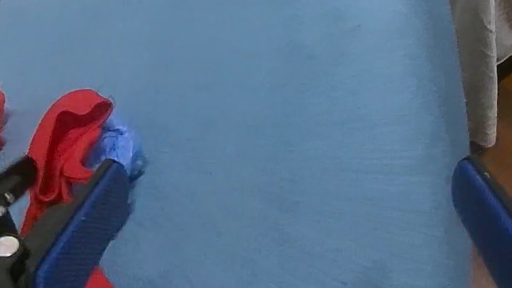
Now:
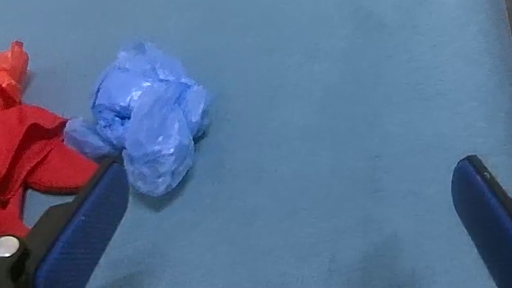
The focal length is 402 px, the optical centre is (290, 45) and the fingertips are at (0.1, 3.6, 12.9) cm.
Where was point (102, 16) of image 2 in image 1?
[67, 61]
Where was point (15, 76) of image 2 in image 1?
out of view
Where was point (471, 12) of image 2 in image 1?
[399, 36]
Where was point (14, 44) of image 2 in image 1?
out of view
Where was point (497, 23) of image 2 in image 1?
[432, 43]
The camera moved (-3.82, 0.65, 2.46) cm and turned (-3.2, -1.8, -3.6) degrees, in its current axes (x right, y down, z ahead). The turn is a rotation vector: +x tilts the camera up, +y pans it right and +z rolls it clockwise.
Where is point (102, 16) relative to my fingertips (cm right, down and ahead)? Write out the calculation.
Match in image 1: (67, 61)
Lens distortion: too large to triangulate
Estimated depth ≈ 32.7 cm
Right of the camera ≈ -16.6 cm
Down from the camera ≈ -2.5 cm
From the fingertips = (right, down, depth) - fingertips = (-16.6, -2.5, 32.7) - (0.1, 3.6, 12.9) = (-16.7, -6.1, 19.8) cm
Between the fingers? no
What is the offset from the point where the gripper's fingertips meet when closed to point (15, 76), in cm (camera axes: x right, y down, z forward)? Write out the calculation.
Match in image 1: out of view, so can't triangulate
Estimated depth ≈ 23.7 cm
Right of the camera ≈ -19.6 cm
Down from the camera ≈ 2.3 cm
From the fingertips = (right, down, depth) - fingertips = (-19.6, 2.3, 23.7) - (0.1, 3.6, 12.9) = (-19.7, -1.3, 10.8) cm
Between the fingers? no
